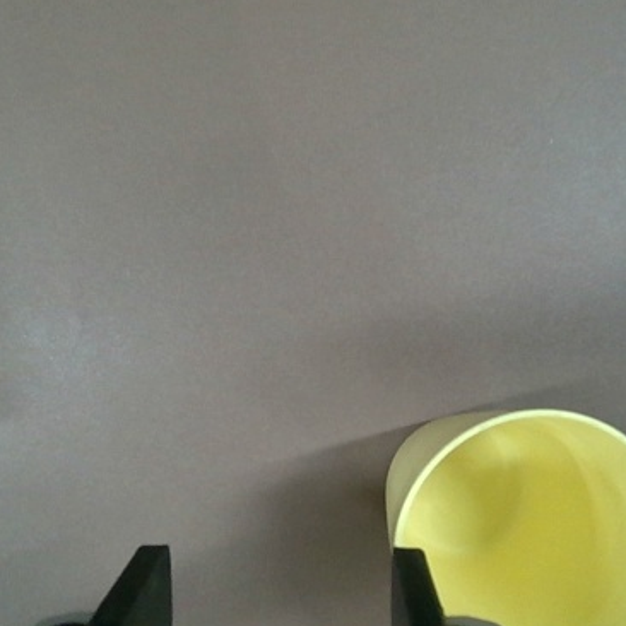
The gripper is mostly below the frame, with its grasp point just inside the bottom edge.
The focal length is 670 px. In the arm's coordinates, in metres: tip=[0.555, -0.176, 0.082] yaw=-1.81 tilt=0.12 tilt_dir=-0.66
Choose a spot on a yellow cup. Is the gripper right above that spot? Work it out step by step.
Yellow cup: pixel (541, 515)
Going straight down, the gripper lands at: (282, 526)
Error right in the image ≈ 0.094 m
Error up in the image ≈ 0.004 m
Image right, in the arm's axes = (cos(yaw), sin(yaw)) = (cos(-1.81), sin(-1.81)) = (-0.237, -0.972)
Image up, in the arm's axes = (-sin(yaw), cos(yaw)) = (0.972, -0.237)
Move = error right × image right + error up × image up = 0.094 × (-0.237, -0.972) + 0.004 × (0.972, -0.237) = (-0.018, -0.092) m
Target = tip + move = (0.555, -0.176) + (-0.018, -0.092) = (0.537, -0.268) m
Distance to move = √((-0.018)² + (-0.092)²) = 0.094 m
Lined up (within 0.02 m)? 0.094 ≥ 0.02, so no
